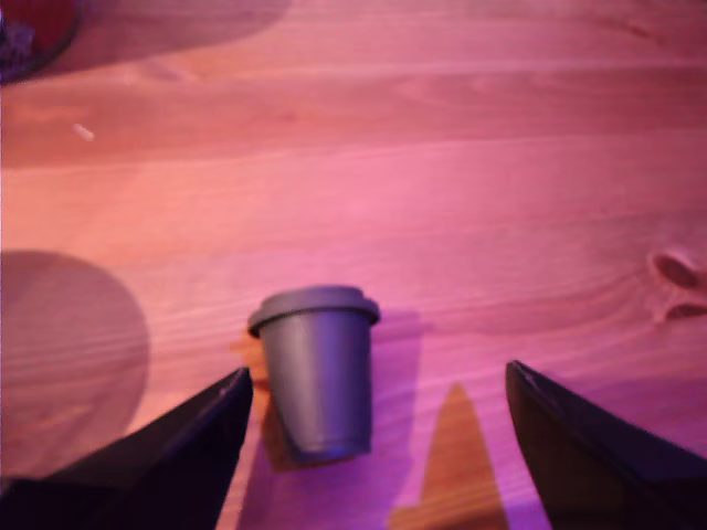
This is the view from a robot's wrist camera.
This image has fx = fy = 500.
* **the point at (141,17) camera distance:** 243 mm
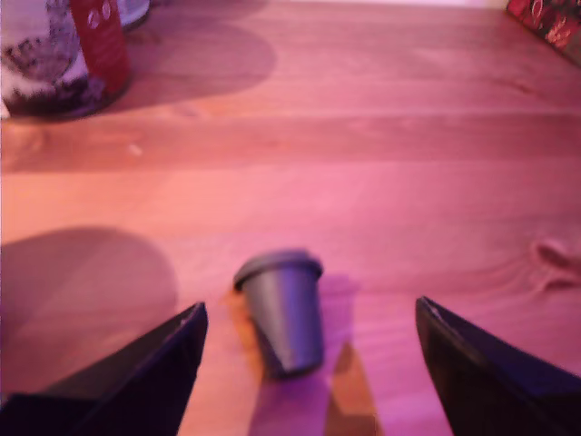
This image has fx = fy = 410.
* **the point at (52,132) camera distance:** 239 mm
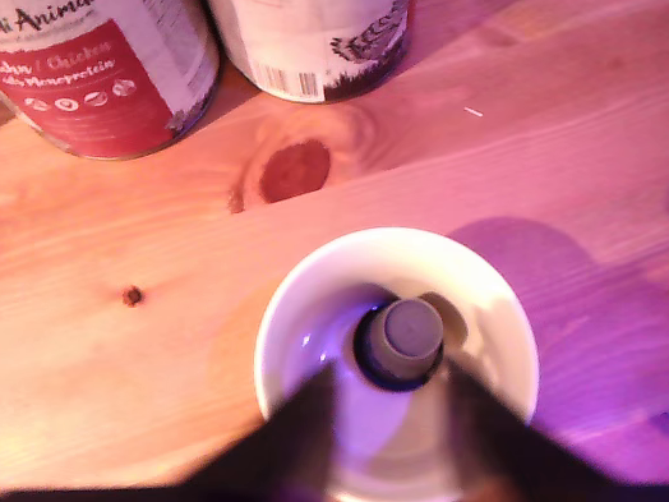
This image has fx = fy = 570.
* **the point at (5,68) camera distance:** 210 mm
